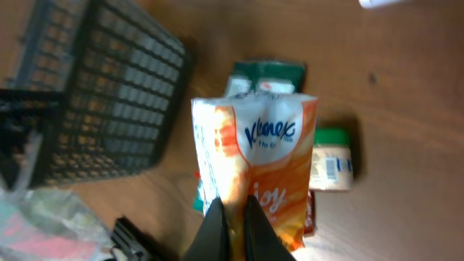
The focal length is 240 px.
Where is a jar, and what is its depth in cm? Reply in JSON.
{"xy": [330, 177], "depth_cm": 30.9}
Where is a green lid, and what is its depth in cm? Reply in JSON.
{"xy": [330, 136], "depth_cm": 32.1}
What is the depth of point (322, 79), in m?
0.401
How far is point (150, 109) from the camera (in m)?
0.517
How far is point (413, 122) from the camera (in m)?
0.321
